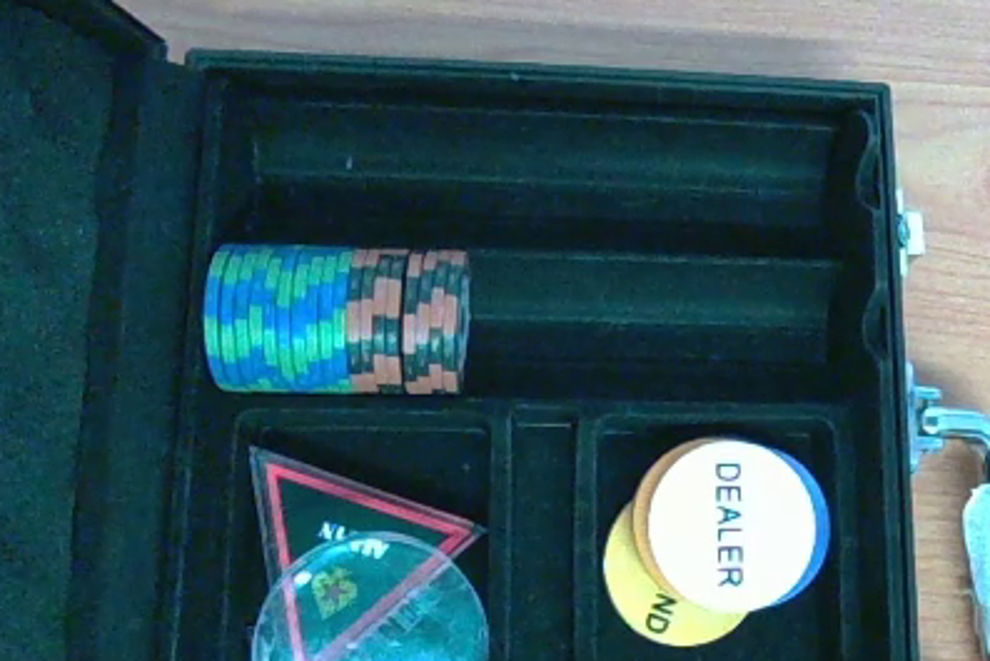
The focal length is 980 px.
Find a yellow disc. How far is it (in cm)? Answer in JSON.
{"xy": [647, 594], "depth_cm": 27.8}
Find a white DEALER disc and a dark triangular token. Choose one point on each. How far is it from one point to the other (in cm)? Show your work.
White DEALER disc: pixel (729, 520), depth ≈ 27.1 cm
Dark triangular token: pixel (355, 535), depth ≈ 26.5 cm
Difference across the image ≈ 10.2 cm
Depth difference = 27.1 - 26.5 = 0.6 cm
Distance = sqrt(difference across the image^2 + depth difference^2) = sqrt(10.2^2 + 0.6^2) = 10.2 cm
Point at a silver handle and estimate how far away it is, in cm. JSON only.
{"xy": [978, 589], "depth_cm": 29.6}
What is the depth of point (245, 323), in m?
0.247
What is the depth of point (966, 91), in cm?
32.9
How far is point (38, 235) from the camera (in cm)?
23.6
